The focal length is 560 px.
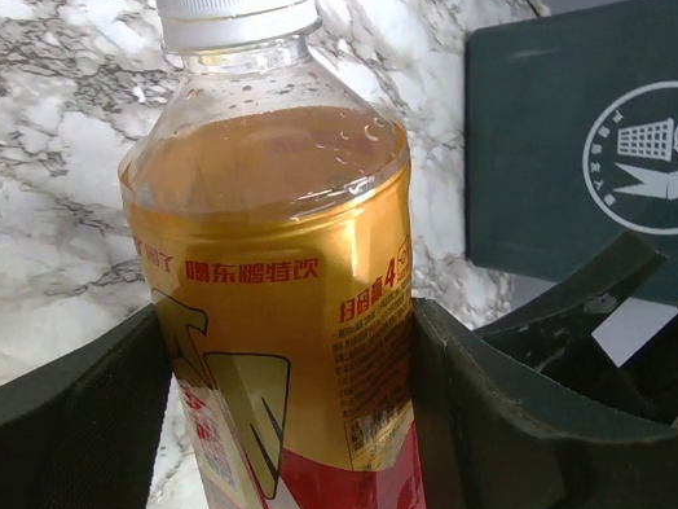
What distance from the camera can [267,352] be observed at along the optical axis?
4.46 inches

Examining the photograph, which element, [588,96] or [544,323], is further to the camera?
[588,96]

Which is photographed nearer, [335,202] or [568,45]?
[335,202]

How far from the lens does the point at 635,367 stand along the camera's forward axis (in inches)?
9.96

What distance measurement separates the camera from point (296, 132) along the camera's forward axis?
10.7cm

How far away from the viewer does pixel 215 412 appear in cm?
12.6

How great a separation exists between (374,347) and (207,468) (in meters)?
0.057

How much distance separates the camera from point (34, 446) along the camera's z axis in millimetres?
68

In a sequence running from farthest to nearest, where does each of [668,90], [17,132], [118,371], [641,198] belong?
1. [641,198]
2. [668,90]
3. [17,132]
4. [118,371]

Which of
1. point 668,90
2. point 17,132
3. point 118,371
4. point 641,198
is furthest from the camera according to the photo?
point 641,198

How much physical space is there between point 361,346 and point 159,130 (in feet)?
0.207

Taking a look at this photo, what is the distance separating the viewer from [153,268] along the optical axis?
11.4 cm

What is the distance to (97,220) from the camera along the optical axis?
0.270 meters

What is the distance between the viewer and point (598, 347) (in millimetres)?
259

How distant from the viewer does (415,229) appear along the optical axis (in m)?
0.544

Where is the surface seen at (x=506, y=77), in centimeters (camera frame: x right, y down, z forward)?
(16.8, -17.8, 56.3)

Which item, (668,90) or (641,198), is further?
(641,198)

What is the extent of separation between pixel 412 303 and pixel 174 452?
245 mm

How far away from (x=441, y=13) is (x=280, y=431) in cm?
51.3

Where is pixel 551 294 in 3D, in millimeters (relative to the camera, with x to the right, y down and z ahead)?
(96, 18, 257)

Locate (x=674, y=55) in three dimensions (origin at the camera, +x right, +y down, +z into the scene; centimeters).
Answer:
(27.8, -16.5, 46.7)

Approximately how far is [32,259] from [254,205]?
190mm

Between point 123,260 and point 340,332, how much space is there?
0.667 ft
